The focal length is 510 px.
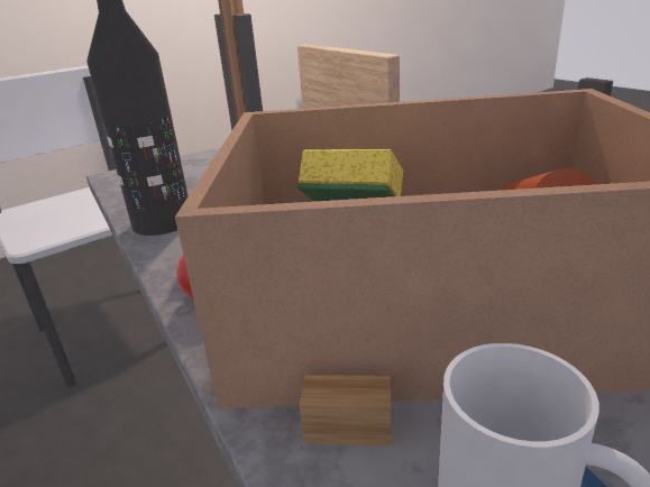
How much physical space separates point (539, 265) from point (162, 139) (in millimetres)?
510

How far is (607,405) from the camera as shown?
15.15 inches

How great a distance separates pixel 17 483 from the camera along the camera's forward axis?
123.8 centimetres

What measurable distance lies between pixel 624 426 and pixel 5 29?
254.7cm

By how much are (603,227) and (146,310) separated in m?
1.796

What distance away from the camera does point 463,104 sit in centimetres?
58.1

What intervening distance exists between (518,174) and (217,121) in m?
2.443

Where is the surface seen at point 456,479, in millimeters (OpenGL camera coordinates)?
(67, -121, -258)

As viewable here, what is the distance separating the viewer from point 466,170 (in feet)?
2.022

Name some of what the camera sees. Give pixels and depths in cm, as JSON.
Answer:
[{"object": "block", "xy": [346, 410], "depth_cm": 35.2}, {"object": "bottle", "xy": [136, 117], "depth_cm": 64.4}, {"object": "sponge", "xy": [349, 174], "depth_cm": 47.6}]

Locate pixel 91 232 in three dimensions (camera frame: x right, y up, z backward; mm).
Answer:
(-658, 30, -1428)

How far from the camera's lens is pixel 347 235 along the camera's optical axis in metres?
0.337

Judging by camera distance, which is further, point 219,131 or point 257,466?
point 219,131

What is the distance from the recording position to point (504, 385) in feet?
0.963

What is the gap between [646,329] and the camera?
369 mm

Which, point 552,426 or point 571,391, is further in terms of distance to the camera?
point 552,426

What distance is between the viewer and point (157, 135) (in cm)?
66.6
